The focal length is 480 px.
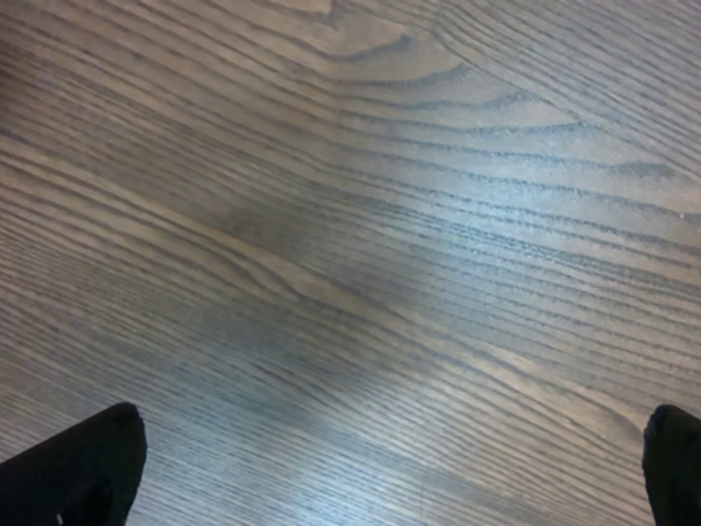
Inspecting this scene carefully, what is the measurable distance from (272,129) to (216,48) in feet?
0.146

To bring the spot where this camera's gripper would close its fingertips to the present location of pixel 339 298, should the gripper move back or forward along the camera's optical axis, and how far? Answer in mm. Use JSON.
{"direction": "forward", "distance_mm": 143}

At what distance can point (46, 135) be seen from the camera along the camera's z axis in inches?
9.27

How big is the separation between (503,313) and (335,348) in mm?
87

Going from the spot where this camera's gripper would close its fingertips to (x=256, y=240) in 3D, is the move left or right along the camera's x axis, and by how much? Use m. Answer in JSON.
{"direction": "left", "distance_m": 0.052}

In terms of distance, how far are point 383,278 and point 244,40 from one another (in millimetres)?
130

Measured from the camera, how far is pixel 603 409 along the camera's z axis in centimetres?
23.8

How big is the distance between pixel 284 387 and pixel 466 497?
0.373 feet

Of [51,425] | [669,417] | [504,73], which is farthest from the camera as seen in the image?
[51,425]

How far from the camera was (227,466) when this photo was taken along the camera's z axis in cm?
25.1

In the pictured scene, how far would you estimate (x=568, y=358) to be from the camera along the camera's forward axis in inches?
9.28

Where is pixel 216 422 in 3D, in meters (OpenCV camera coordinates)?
(-0.068, 0.082, 0.249)

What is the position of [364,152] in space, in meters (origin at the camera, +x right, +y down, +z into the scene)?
(0.007, -0.053, 0.229)

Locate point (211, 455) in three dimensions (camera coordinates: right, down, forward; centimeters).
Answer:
(-7.2, 10.0, 25.1)

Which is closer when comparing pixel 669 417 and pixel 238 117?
pixel 669 417

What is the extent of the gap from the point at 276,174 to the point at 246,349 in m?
0.089

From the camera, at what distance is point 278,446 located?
0.249 meters

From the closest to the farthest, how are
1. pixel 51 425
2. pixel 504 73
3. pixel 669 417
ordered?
pixel 669 417 → pixel 504 73 → pixel 51 425

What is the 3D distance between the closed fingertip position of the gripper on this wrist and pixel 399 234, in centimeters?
14.7

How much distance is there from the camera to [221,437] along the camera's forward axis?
0.250m

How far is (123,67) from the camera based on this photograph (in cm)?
23.0

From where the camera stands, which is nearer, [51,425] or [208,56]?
[208,56]

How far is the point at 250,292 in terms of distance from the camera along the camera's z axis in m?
0.240

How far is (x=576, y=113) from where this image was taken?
0.727 feet

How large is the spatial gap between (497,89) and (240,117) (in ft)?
0.405

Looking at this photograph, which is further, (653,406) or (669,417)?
(653,406)

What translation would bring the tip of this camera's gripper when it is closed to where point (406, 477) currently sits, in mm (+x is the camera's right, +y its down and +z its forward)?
(23, 79, 153)
